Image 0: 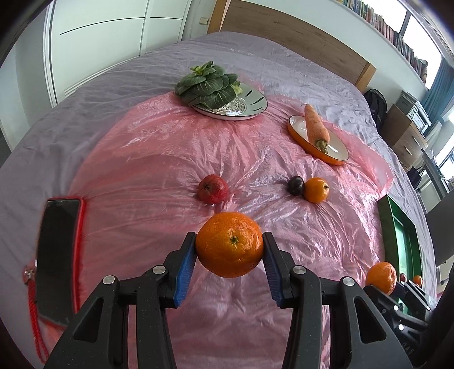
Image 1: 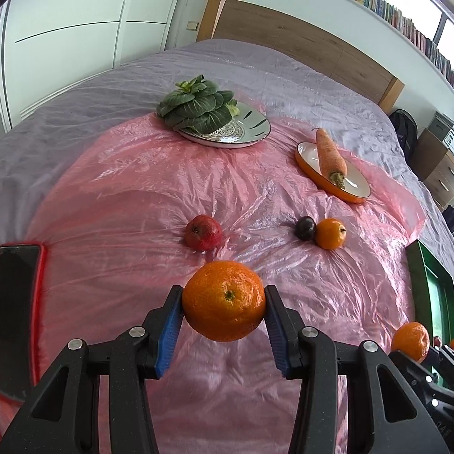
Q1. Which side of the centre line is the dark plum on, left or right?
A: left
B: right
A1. B

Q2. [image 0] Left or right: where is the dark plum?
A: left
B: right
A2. B

